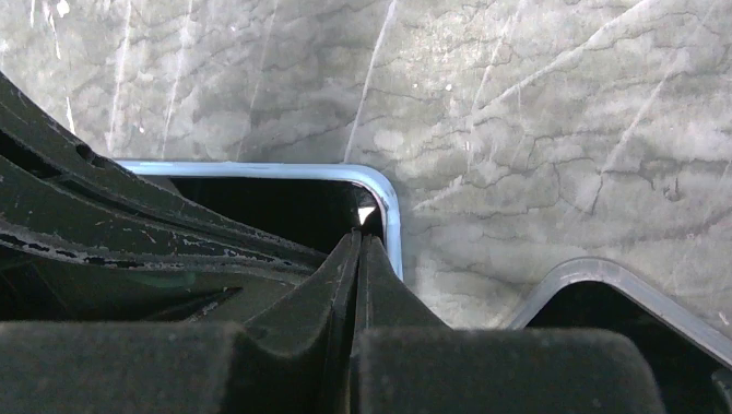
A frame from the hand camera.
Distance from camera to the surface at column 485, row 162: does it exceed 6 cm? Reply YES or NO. YES.
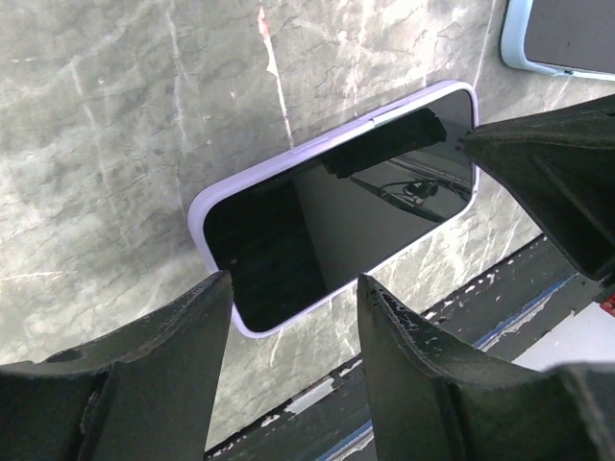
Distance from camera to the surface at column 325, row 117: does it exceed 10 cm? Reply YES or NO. YES.
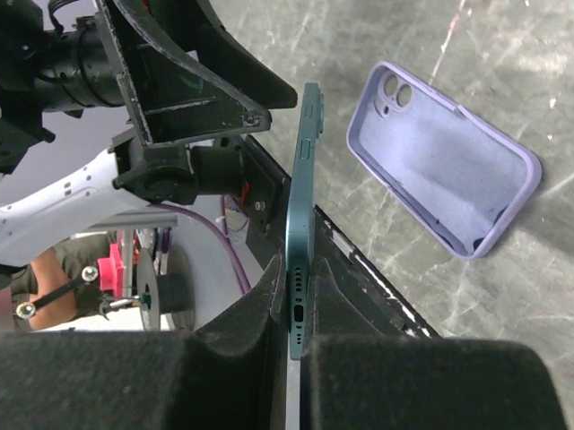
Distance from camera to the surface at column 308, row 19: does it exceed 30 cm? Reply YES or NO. YES.
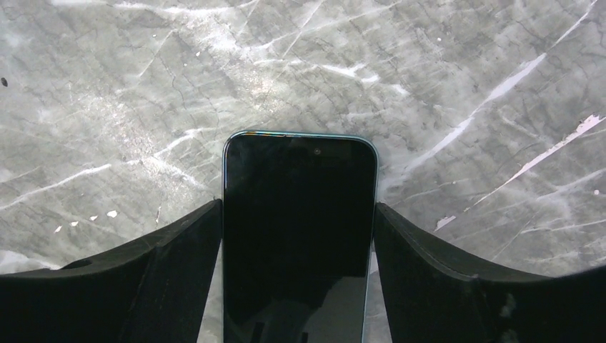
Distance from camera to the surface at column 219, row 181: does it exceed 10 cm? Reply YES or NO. YES.
